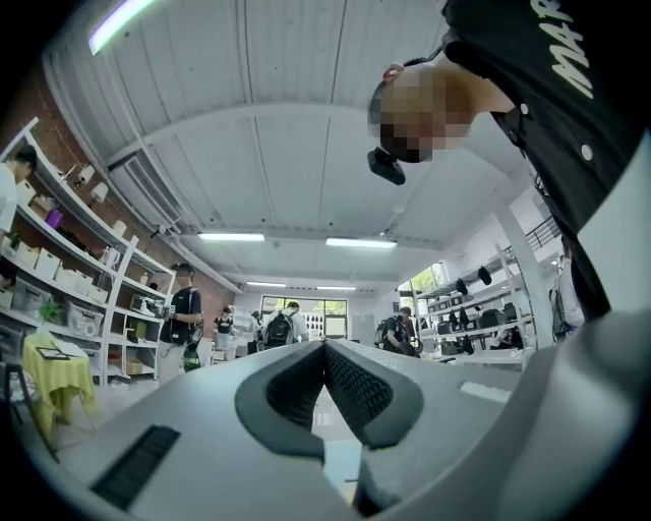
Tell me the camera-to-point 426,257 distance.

Maybe 3.68 metres.

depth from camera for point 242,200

The camera is 2.21 metres from point 242,200.

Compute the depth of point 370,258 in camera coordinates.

Approximately 3.83 metres.

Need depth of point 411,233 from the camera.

It's 2.84 metres away.

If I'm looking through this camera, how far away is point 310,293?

Approximately 6.23 metres.

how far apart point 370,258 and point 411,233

I get 1.25 metres.

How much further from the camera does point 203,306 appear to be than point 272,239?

Looks like 1.22 metres.

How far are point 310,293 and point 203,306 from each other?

3.93 metres or so.

